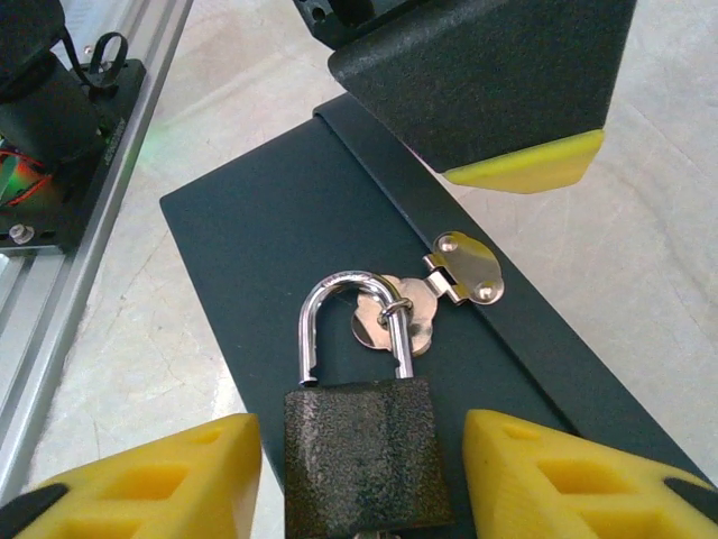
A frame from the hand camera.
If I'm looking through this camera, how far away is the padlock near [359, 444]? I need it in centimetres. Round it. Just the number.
8
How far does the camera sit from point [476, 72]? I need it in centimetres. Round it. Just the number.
8
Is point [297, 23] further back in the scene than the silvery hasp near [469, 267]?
Yes
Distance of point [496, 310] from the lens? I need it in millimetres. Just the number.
105
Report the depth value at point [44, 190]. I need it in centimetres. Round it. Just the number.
32
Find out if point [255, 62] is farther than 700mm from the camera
No
